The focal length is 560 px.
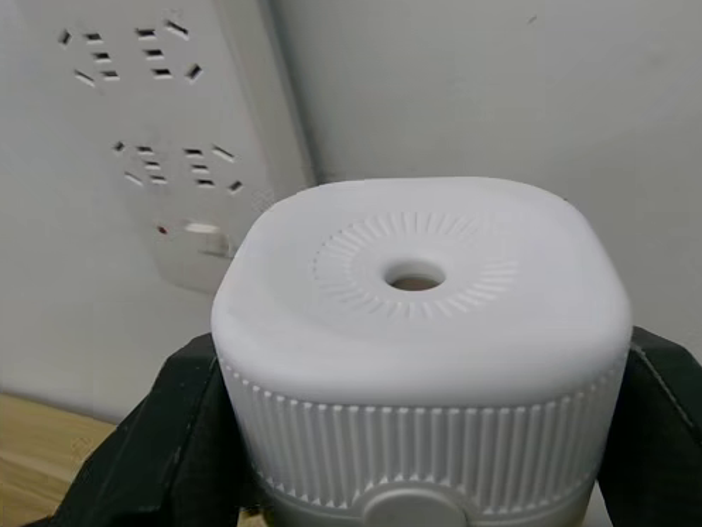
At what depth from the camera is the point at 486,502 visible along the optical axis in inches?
2.60

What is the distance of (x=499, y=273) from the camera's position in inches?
3.01

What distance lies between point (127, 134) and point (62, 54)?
37 millimetres

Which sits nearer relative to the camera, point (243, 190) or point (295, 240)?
point (295, 240)

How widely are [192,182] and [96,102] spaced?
4.9 cm

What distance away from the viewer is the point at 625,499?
75mm

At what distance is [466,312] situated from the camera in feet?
0.223

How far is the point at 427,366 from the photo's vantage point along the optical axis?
0.197ft

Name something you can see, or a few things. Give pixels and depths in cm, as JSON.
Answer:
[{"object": "mosquito repellent heater", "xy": [418, 365], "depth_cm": 6.0}]

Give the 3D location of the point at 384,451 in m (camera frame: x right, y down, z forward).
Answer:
(0.004, 0.022, 0.063)

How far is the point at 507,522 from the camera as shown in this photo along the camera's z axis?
0.222ft

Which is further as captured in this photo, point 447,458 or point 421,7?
point 421,7

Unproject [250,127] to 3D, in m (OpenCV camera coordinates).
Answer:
(-0.036, -0.048, 0.200)

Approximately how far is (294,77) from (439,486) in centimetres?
17.9

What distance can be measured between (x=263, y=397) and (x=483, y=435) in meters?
0.026

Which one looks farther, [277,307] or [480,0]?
[480,0]

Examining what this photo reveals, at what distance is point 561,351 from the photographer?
0.061 m

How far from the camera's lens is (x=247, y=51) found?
0.181 metres
